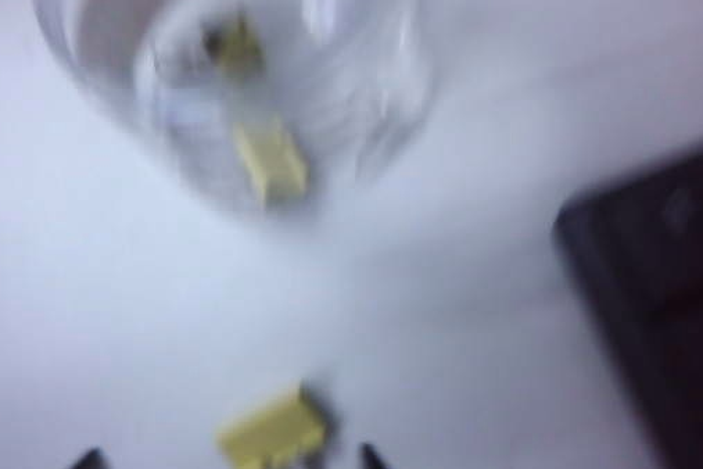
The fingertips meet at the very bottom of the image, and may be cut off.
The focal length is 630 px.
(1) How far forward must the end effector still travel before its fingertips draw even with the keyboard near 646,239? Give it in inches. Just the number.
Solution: 2.4
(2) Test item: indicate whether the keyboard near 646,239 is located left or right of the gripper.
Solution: right
